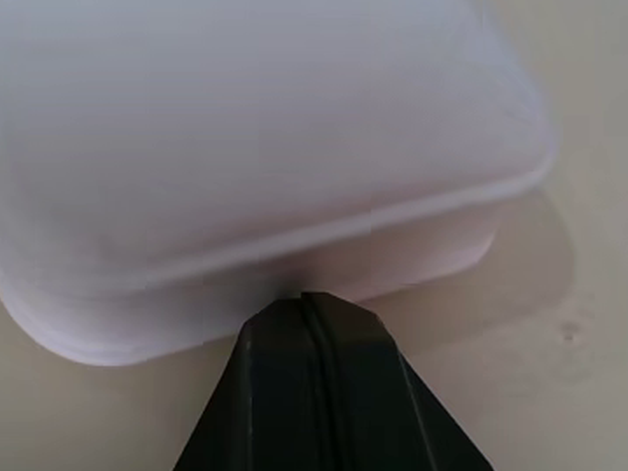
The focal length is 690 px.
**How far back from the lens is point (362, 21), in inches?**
4.0 inches

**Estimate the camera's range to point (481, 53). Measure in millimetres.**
106 millimetres

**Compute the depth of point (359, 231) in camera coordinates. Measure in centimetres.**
8.6 centimetres

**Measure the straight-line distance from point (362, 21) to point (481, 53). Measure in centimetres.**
1.9 centimetres

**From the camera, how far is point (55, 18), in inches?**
3.6 inches

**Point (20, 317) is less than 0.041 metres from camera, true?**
no

